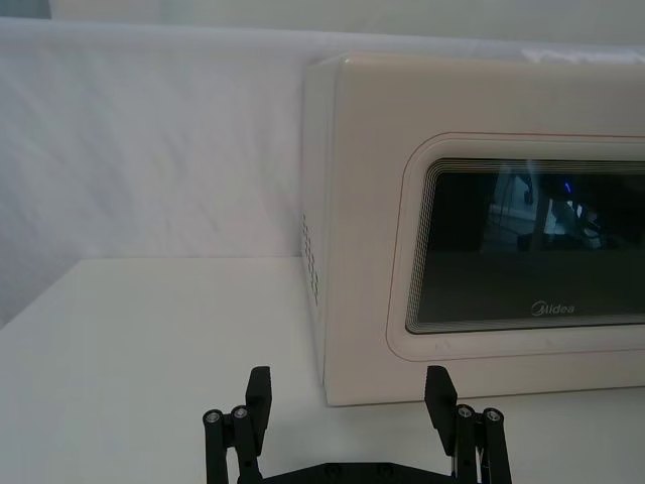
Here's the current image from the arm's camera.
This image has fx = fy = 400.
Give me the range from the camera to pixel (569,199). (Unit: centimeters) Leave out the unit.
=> 25.5
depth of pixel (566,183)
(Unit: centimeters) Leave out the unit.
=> 25.0
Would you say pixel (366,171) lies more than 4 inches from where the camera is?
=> Yes.
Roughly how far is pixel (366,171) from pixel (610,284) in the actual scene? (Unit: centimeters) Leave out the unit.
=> 20.6
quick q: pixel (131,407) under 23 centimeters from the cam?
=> No.
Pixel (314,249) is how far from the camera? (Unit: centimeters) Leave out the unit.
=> 36.7
